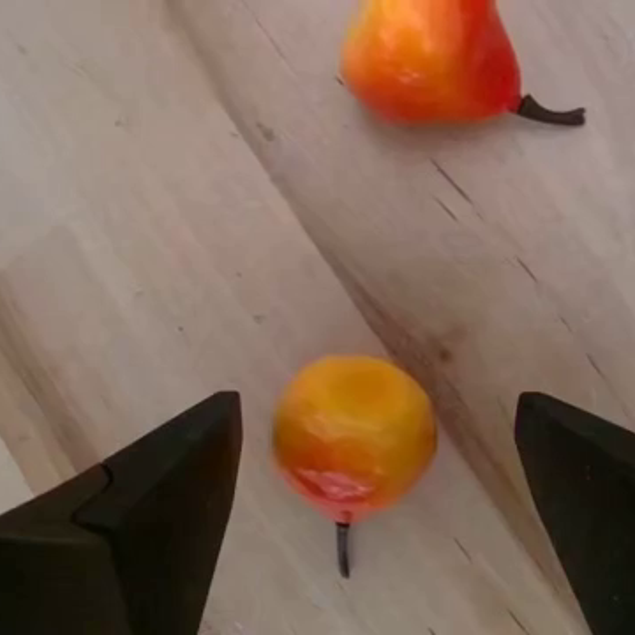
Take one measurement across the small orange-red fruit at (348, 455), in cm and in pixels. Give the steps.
True size ≈ 2.9 cm
Opposite edges: (277, 402), (403, 495)
Size in pixels = √((403 − 277)² + (495 − 402)²) = 157 px
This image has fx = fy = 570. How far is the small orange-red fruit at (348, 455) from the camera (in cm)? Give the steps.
Distance = focal length × true size ÷ size in pixels = 570 × 2.9 ÷ 157 = 10.5 cm
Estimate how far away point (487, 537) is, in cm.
11.9
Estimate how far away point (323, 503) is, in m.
0.106
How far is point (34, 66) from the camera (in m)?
0.133
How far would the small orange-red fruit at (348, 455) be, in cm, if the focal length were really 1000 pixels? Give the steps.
Distance = focal length × true size ÷ size in pixels = 1000 × 2.9 ÷ 157 = 18.5 cm
